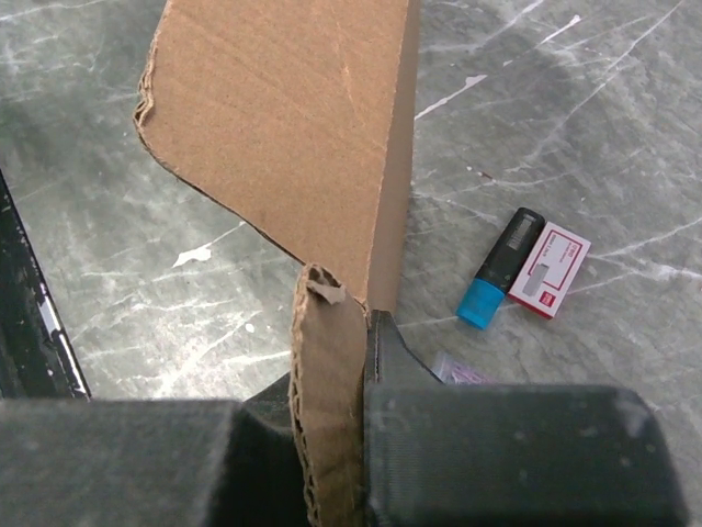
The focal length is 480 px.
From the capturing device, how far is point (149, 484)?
0.103 feet

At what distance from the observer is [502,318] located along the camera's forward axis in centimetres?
36.2

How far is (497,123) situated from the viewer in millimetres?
415

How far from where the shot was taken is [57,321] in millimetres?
419

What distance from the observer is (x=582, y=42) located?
0.429m

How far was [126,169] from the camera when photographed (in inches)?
17.99

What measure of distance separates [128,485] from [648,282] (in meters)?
0.406

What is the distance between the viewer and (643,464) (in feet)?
0.096

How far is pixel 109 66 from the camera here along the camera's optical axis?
0.500 m

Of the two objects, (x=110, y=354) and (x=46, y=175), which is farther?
(x=46, y=175)

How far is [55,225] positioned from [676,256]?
0.534m

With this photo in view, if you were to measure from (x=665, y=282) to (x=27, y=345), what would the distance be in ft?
1.706

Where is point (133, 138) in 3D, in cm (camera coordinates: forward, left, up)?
(46.8, 20.6, 11.9)

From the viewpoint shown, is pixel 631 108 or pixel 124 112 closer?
pixel 631 108

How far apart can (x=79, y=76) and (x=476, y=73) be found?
0.398 meters

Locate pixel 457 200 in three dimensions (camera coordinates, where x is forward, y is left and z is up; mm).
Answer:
(398, -91, 54)

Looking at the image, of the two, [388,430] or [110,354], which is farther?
[110,354]
